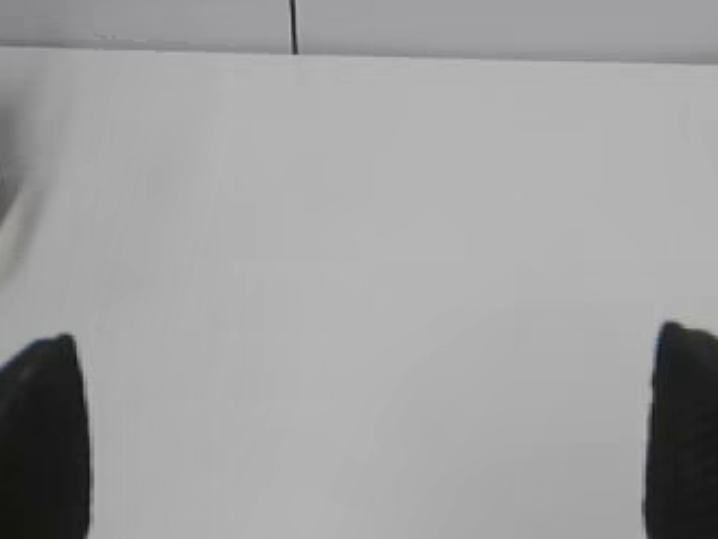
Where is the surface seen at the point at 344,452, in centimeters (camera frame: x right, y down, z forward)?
(-0.7, 8.9, 53.3)

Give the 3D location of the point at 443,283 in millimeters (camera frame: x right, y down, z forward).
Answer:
(48, 8, 617)

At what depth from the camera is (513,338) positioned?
0.584 metres

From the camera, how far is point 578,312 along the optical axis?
0.598 m

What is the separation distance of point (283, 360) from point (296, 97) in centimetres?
25.1

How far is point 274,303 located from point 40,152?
0.223 m

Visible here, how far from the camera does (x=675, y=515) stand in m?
0.114

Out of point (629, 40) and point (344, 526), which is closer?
point (344, 526)

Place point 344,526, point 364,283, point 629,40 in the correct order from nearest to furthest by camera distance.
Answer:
point 344,526 → point 364,283 → point 629,40

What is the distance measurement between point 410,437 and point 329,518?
59 millimetres

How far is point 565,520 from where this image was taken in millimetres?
501

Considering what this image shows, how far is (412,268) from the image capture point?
62.7 cm

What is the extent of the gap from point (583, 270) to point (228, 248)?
0.210m

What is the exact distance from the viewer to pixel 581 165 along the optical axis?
69.6 centimetres

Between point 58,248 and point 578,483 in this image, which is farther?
point 58,248

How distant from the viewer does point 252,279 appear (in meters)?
0.625

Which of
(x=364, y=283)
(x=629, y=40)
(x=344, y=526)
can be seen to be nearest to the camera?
(x=344, y=526)

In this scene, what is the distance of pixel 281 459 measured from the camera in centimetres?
53.1

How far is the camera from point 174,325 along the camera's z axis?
0.601m

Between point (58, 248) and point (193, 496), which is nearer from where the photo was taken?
point (193, 496)

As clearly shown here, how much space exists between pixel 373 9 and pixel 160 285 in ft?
0.942

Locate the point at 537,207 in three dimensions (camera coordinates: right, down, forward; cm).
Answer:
(11.1, -3.9, 66.5)

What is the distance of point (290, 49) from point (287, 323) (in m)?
0.294
